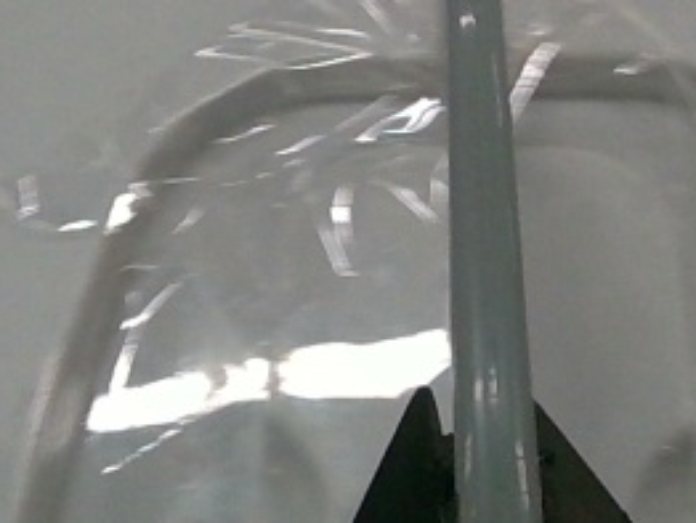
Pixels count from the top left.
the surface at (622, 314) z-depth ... 13 cm
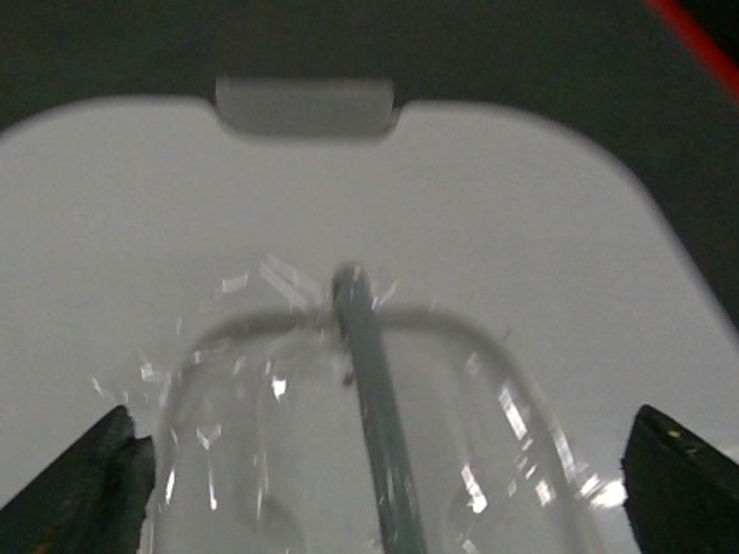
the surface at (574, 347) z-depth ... 20 cm
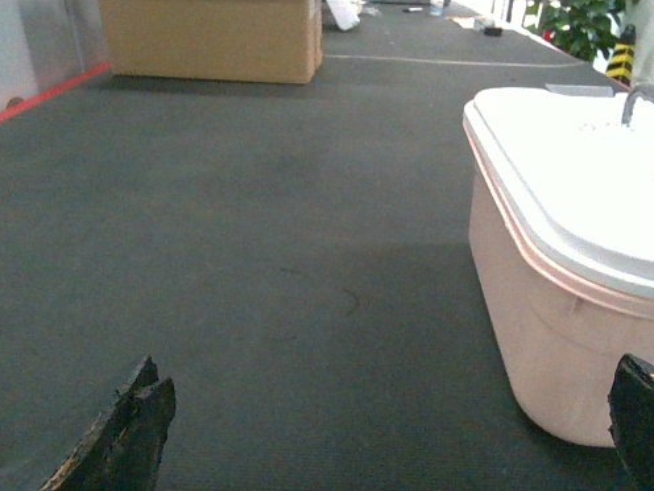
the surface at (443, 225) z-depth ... 62 cm
